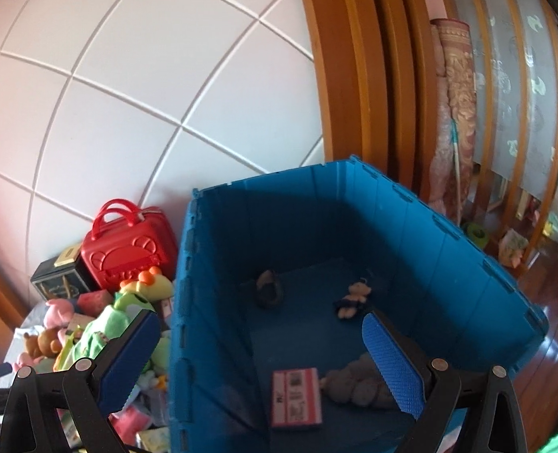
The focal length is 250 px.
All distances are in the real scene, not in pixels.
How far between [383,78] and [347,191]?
0.406 metres

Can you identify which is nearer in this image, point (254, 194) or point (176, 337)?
point (176, 337)

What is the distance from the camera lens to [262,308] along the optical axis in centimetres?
60.5

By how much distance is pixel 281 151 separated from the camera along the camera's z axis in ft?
2.664

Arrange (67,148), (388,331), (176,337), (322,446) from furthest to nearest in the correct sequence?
(67,148)
(322,446)
(176,337)
(388,331)

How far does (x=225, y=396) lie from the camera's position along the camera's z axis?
0.797 feet

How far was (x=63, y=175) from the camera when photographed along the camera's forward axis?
56.6cm

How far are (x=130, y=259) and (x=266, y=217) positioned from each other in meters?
0.414

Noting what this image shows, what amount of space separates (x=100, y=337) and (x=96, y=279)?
329 millimetres

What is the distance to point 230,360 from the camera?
1.062 ft

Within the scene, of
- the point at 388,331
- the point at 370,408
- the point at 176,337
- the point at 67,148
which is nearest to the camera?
the point at 388,331

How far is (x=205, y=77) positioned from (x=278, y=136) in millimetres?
305

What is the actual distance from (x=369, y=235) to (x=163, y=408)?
59.4 cm

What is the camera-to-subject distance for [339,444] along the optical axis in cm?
30.3

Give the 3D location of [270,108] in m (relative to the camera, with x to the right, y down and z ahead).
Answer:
(-0.024, -0.379, 0.726)

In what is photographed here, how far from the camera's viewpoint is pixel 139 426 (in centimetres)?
29.8

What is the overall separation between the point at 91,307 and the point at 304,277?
660mm

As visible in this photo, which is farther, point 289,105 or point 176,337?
point 289,105

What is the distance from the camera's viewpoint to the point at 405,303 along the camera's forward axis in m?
0.434

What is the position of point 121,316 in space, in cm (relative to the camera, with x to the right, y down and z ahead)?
(-31.4, 17.9, 39.6)

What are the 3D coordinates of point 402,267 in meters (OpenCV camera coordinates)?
(0.246, 0.079, 0.441)

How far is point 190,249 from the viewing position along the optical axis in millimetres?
348

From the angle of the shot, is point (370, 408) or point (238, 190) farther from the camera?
point (238, 190)
